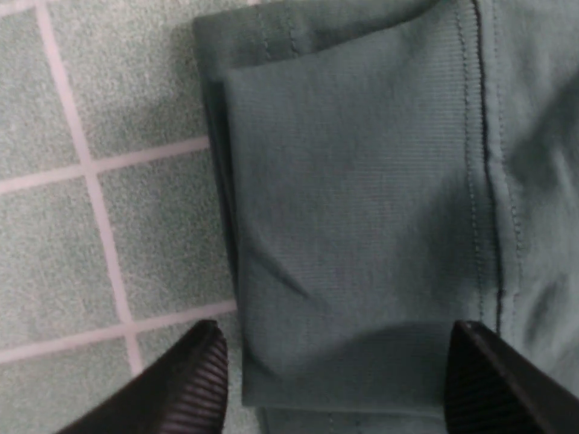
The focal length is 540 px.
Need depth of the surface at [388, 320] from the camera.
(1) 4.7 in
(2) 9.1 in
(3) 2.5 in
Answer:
1
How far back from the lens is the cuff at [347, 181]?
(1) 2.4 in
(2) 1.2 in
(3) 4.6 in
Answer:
3
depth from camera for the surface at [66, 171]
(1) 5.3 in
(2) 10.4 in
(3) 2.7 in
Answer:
1
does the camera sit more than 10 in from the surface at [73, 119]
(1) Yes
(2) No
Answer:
2
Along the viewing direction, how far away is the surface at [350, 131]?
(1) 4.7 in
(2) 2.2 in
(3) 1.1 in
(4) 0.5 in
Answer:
1
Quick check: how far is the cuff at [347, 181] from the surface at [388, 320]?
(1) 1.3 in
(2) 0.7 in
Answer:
1
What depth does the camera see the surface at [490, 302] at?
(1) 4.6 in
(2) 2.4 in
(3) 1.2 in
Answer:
1
